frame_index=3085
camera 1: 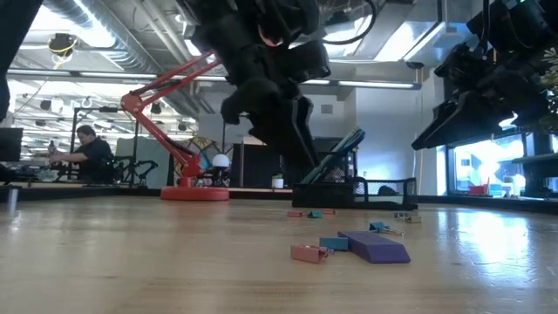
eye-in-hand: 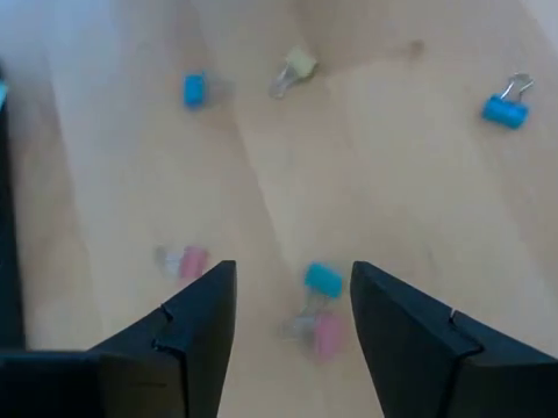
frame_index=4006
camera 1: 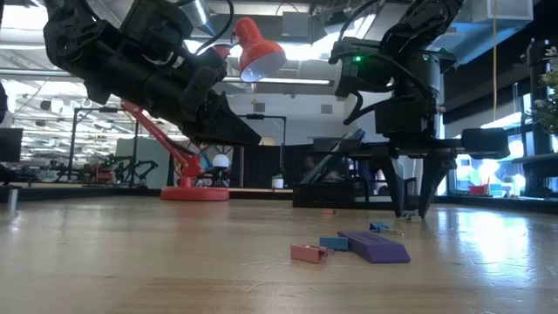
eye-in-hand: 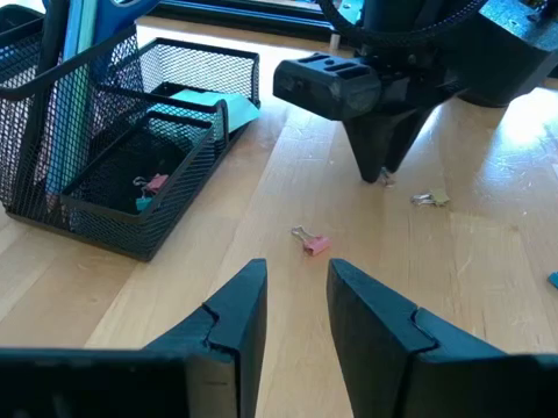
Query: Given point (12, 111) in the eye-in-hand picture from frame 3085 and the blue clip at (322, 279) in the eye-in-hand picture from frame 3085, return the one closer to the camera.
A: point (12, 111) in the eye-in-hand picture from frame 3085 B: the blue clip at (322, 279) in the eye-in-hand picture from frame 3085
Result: B
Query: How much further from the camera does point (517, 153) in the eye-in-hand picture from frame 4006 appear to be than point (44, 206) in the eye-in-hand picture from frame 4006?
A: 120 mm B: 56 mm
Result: A
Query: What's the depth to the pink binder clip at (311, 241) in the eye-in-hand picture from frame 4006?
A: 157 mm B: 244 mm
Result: B
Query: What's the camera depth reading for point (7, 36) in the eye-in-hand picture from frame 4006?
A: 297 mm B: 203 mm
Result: B
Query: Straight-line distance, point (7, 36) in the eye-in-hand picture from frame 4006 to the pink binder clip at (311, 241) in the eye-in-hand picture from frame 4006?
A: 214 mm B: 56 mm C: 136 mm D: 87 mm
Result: A
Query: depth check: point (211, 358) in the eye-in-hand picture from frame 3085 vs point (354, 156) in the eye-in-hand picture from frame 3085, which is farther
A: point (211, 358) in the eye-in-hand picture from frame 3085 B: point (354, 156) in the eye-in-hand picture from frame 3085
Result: B
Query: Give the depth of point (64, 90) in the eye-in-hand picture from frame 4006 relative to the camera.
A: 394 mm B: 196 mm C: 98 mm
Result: B
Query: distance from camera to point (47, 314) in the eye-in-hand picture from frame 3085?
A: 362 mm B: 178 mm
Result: B
